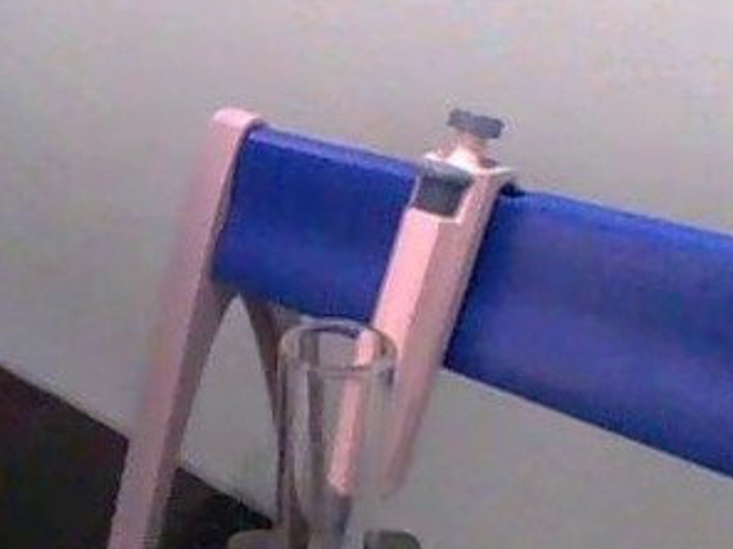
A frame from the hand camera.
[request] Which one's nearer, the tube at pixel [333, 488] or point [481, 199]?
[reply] The tube at pixel [333, 488]
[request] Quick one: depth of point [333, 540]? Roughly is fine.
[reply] 140 mm
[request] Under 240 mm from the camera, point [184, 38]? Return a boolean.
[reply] False
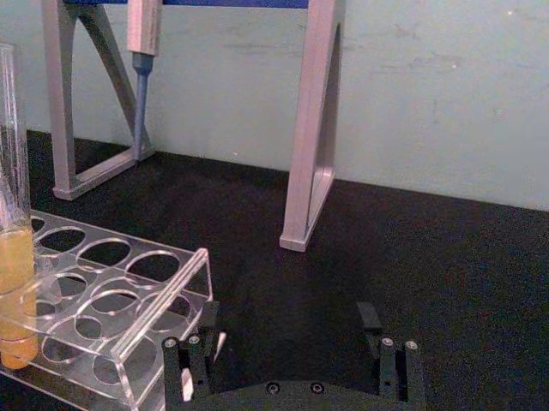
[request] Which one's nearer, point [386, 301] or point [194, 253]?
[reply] Point [194, 253]
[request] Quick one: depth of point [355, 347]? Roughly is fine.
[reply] 232 mm
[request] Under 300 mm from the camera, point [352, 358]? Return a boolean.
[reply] True
